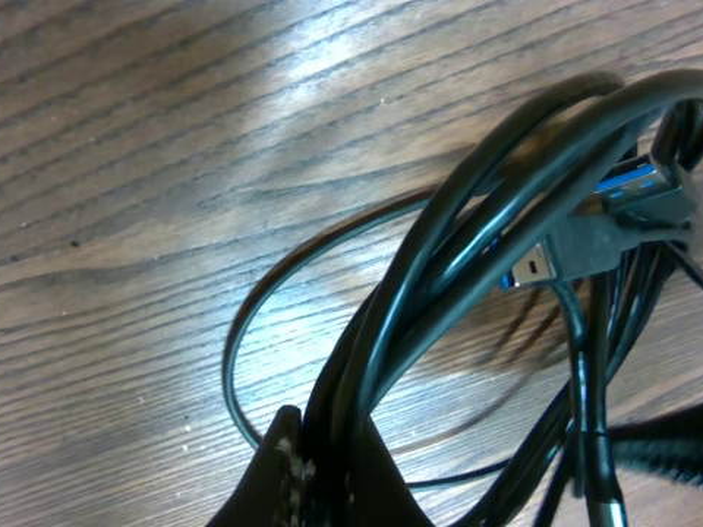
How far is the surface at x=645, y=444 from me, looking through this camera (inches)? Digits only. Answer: 6.8
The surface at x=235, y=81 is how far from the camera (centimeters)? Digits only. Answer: 12.8
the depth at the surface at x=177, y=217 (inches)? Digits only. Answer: 5.6
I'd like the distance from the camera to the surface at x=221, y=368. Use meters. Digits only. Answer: 0.172
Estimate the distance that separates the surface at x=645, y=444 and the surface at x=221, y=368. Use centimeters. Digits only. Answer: 15.5
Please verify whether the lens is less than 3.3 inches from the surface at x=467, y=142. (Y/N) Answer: N.
